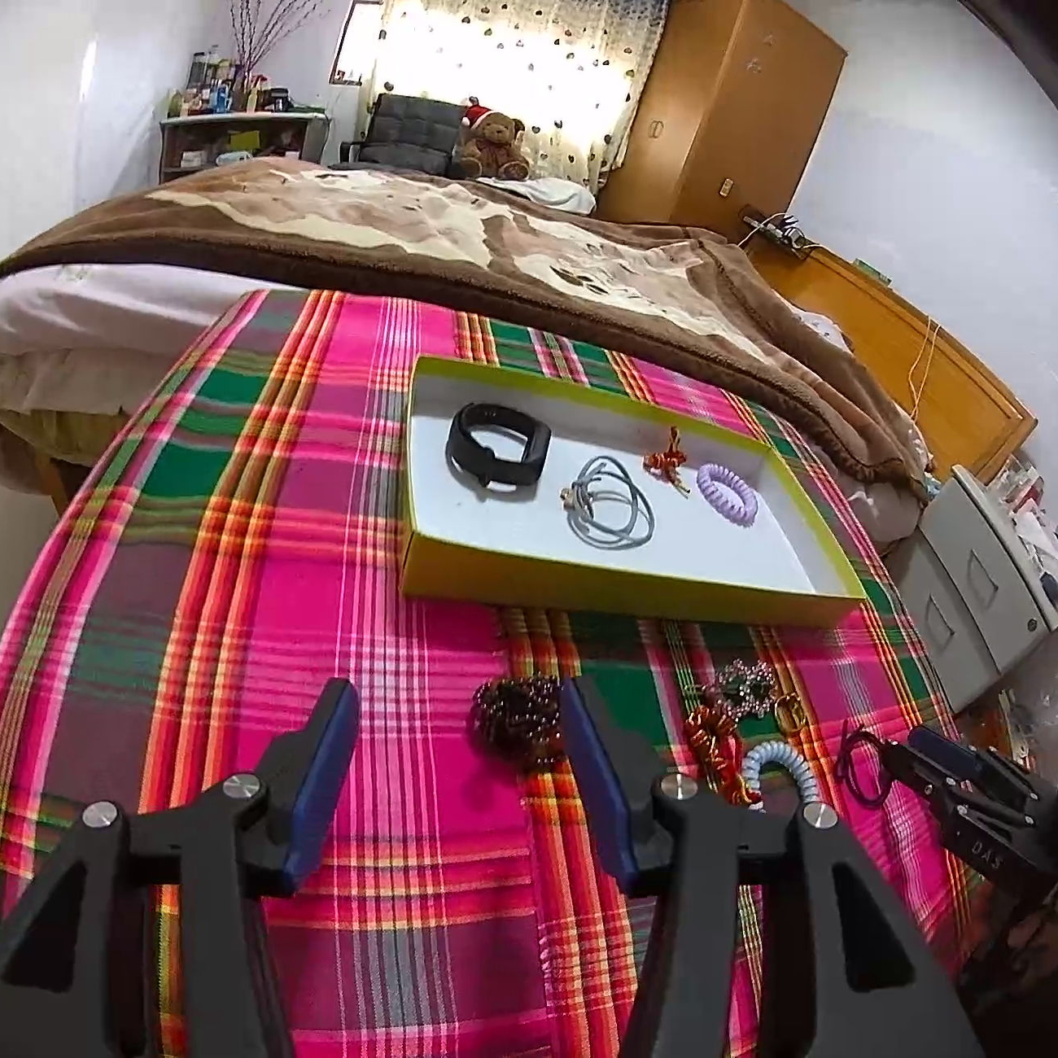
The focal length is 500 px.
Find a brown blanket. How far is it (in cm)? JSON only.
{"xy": [679, 299], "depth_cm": 107.8}
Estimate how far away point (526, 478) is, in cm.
25.1
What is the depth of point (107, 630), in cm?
15.1
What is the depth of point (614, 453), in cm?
30.9
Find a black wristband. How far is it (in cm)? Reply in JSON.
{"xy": [466, 453], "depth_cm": 24.9}
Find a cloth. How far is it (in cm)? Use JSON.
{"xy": [218, 567], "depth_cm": 18.4}
